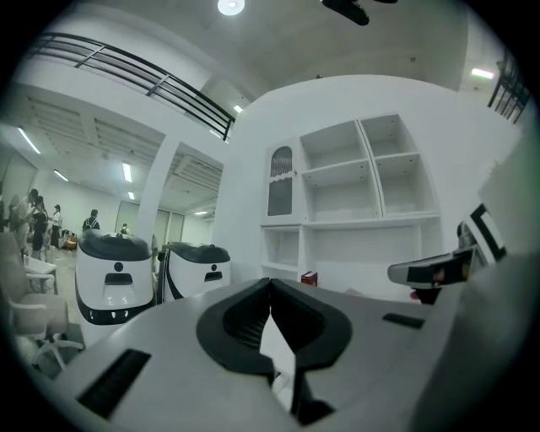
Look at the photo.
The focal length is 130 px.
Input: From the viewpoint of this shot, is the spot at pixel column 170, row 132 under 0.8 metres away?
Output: no
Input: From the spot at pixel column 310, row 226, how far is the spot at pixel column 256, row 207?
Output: around 0.71 metres
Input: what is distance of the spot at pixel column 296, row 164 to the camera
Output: around 0.80 metres
